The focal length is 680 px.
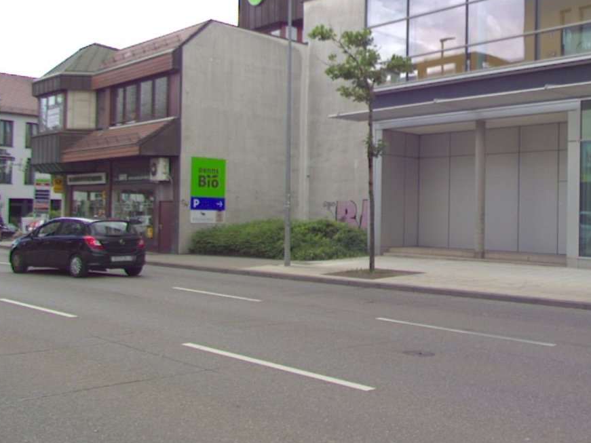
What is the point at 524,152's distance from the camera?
65.5ft

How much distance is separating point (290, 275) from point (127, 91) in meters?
16.0

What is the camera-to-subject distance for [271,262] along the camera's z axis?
20.1m

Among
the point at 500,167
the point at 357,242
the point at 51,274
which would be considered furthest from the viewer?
the point at 357,242

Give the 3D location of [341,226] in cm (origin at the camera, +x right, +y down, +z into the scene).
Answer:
(163, 17, 2345)

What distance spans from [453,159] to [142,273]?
34.2 feet

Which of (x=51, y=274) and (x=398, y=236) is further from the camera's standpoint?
(x=398, y=236)

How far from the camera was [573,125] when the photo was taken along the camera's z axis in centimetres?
1865

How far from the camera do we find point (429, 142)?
914 inches

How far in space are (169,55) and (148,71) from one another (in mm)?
1679

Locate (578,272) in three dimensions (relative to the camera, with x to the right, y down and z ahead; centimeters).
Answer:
(649, 117, 1480)

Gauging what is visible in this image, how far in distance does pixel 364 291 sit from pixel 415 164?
1094 cm

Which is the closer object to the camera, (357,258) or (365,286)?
(365,286)

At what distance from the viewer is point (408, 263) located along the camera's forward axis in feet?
59.6

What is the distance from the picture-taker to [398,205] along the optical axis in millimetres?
23214

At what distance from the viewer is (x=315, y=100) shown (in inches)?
1180

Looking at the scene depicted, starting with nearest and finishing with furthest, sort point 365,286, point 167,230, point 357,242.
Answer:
point 365,286
point 357,242
point 167,230

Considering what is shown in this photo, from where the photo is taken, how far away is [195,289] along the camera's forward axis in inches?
546

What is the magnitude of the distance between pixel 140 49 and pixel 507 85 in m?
17.2

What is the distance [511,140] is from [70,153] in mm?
19732

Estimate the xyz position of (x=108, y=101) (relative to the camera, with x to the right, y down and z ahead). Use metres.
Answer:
(-7.85, -5.08, 31.17)

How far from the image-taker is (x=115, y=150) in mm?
28383
